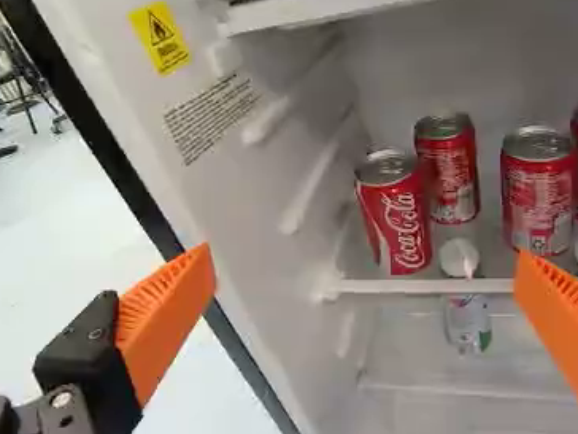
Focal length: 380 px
**Question:** Give me the depth of pixel 321,279.
**Answer:** 372 mm

**Question:** What's the z-distance of pixel 42,299 from the camera?
**Answer:** 1219 mm

**Question:** Which of pixel 77,282 and pixel 366,134 is the camera farther from?
**Answer:** Pixel 77,282

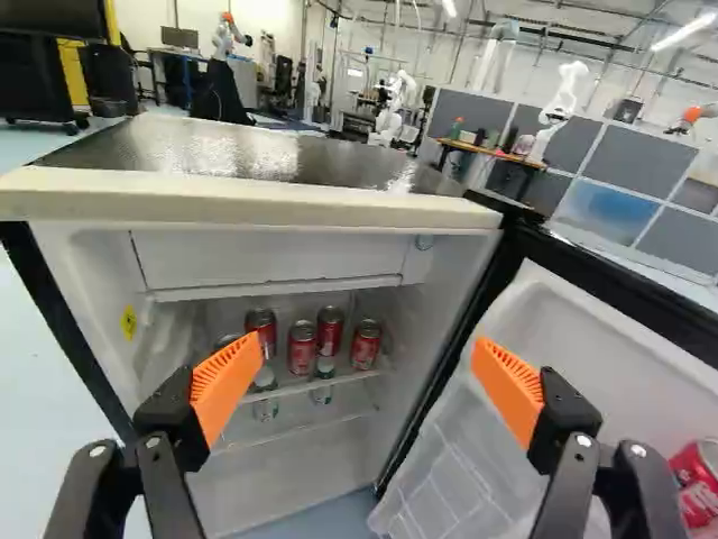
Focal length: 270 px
**Question:** Give me the depth of the greenish can located at 266,411.
**Answer:** 604 mm

**Question:** What's the z-distance of pixel 552,139 from the camera?
**Answer:** 2765 mm

**Question:** Which of the red can located at 301,348 and the open fridge located at 270,249 is the camera farther from?
**Answer:** The red can

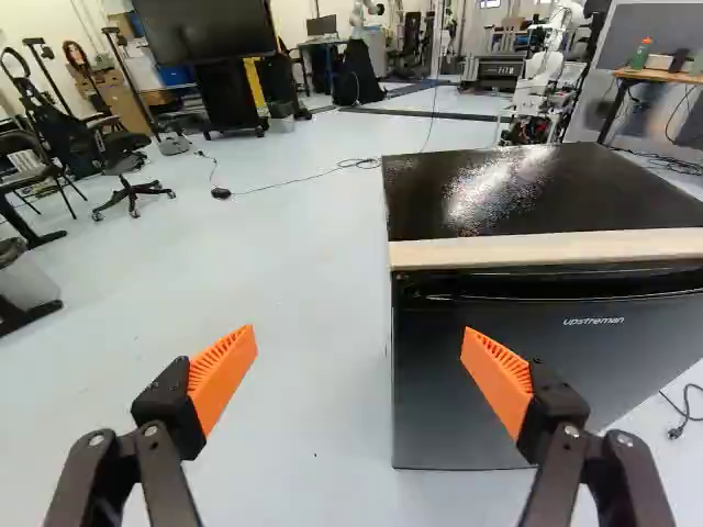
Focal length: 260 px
**Question:** Give me the depth of the dark door located at 439,384.
**Answer:** 432 mm

**Question:** What's the z-distance of pixel 398,65 from the camera?
**Answer:** 5909 mm

**Question:** Which of pixel 549,270 and pixel 644,159 is the camera farther from?
**Answer:** Pixel 644,159

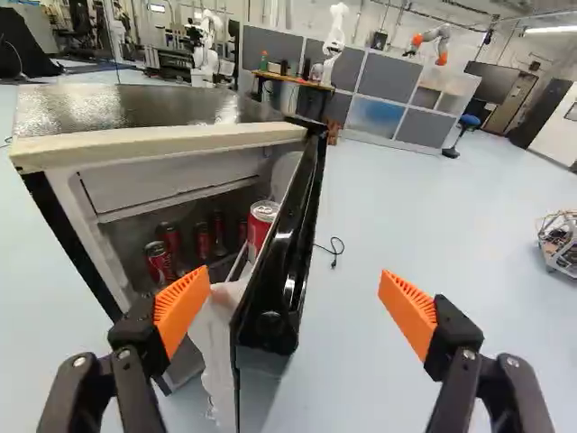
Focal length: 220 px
**Question:** Give me the depth of pixel 123,22.
**Answer:** 4849 mm

**Question:** What's the z-distance of the fridge located at 163,139 from the camera?
**Answer:** 288 mm

**Question:** Which of pixel 199,221 and pixel 439,156 is the camera farther from?
**Answer:** Pixel 439,156

